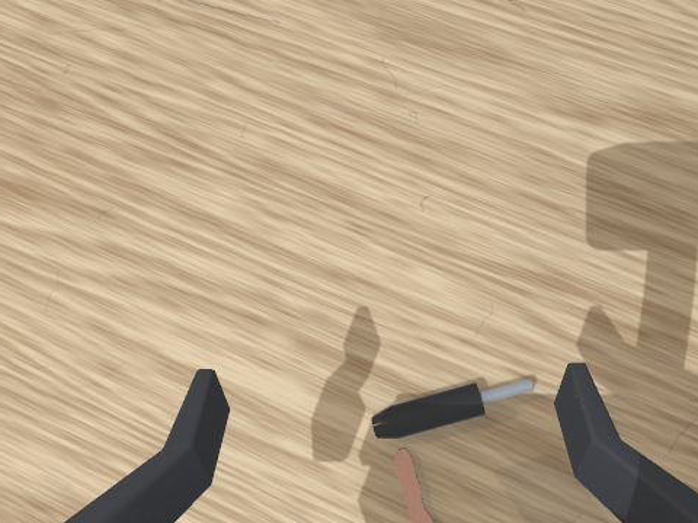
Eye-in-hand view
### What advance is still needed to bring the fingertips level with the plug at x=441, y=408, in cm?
2.4 centimeters

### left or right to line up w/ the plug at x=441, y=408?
Right

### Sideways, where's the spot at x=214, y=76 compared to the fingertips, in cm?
6.8 centimeters left

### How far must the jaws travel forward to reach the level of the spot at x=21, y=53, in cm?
14.9 centimeters

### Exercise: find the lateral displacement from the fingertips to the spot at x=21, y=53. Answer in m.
0.148 meters left

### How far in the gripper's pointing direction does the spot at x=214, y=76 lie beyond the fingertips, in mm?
134 millimeters

